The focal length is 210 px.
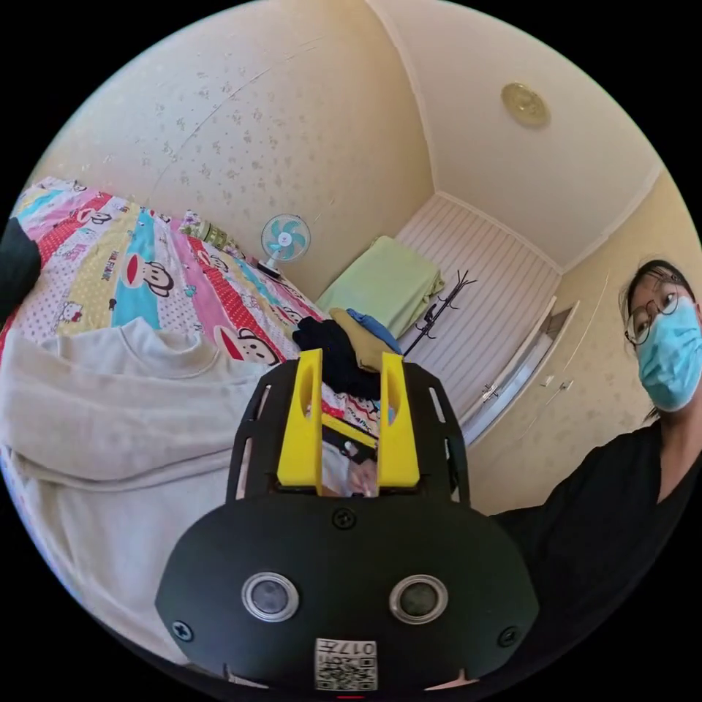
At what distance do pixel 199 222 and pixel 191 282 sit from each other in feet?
3.122

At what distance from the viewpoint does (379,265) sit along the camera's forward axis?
9.053ft

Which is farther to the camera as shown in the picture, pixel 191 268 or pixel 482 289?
pixel 482 289

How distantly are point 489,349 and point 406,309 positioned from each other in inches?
52.88

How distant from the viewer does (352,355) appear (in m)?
0.836

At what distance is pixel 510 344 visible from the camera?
2.473m

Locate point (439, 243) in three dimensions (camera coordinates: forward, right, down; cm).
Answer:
(285.1, 135.5, -183.8)

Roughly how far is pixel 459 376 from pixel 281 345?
105.62 inches

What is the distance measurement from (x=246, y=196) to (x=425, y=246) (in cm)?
267.1

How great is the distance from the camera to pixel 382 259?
2.765 metres

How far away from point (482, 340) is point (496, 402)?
3.476ft

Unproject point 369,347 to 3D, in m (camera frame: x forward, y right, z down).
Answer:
(0.824, 0.058, -0.045)

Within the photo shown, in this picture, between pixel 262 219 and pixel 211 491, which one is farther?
pixel 262 219

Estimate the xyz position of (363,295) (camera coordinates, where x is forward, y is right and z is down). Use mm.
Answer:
(2745, 119, -862)

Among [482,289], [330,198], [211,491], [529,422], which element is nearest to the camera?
[211,491]

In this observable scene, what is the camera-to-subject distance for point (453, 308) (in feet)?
9.127

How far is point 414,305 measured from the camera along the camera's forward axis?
8.857 ft

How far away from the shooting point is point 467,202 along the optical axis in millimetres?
2576

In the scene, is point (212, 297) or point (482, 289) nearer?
point (212, 297)

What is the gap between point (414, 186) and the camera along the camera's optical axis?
8.063ft

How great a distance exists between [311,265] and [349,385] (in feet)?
7.134

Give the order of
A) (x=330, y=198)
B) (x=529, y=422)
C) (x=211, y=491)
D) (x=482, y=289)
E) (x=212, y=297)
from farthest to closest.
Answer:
(x=482, y=289) → (x=330, y=198) → (x=529, y=422) → (x=212, y=297) → (x=211, y=491)

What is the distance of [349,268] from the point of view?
2873mm
